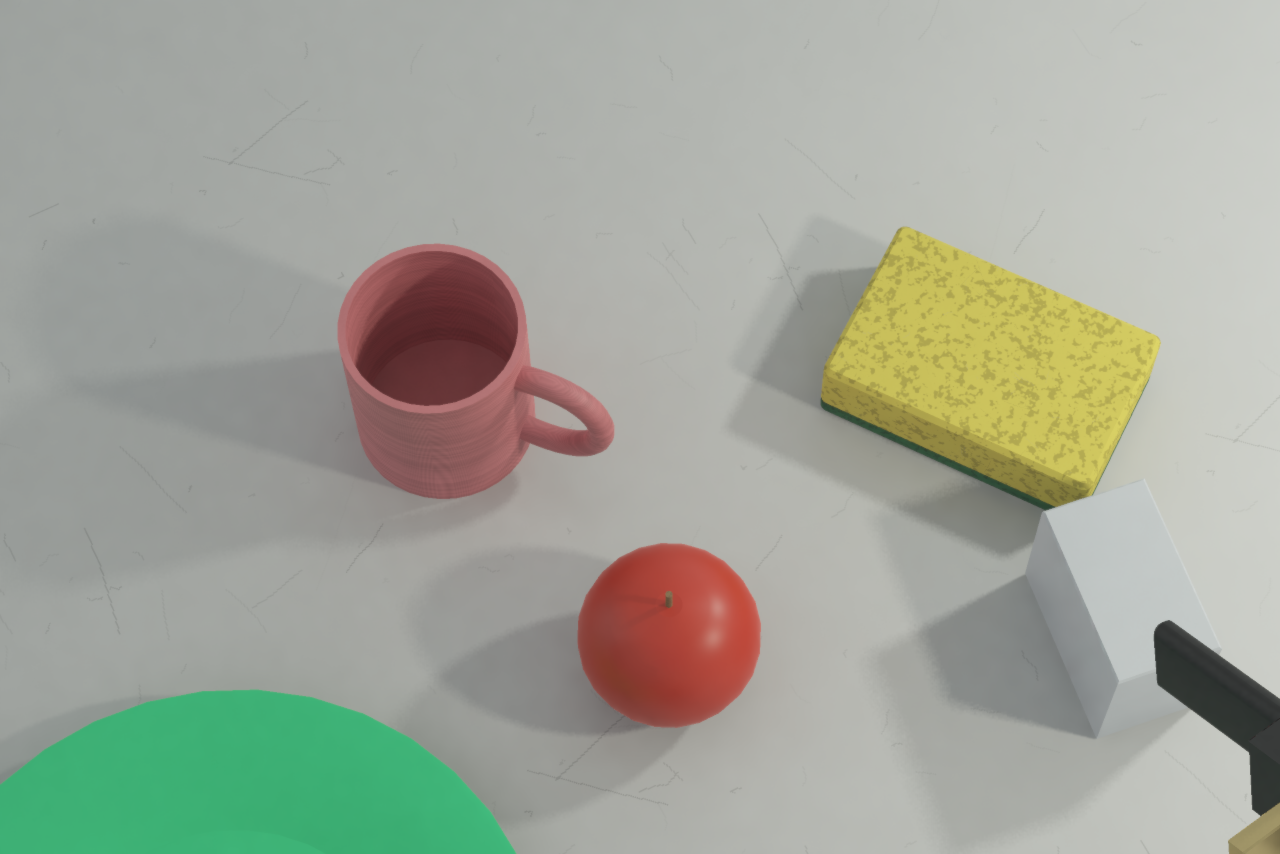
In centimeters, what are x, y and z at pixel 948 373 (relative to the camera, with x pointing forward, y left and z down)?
(115.3, -11.6, -2.0)

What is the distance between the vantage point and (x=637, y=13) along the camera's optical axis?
1.26 m

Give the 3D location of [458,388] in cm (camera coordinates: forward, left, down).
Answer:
(118.6, 7.0, -1.5)

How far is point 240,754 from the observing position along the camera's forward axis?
1.12 m

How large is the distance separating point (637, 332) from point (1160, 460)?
20.8 centimetres

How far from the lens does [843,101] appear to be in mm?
1242

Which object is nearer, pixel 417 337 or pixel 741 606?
pixel 741 606

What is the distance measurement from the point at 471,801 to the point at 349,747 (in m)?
0.05

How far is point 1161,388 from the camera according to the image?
1.19 m

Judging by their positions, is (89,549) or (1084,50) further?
(1084,50)

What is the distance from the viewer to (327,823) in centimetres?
111.0

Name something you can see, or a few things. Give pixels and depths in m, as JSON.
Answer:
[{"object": "sponge", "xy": [988, 371], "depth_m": 1.153}, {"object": "box", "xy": [1113, 601], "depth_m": 1.085}]

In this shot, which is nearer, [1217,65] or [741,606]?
[741,606]

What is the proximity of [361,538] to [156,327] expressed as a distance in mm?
123

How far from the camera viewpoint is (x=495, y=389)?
1.10m

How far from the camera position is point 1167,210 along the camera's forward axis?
121.9 centimetres

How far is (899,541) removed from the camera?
1.16m

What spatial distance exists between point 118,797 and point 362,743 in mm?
91
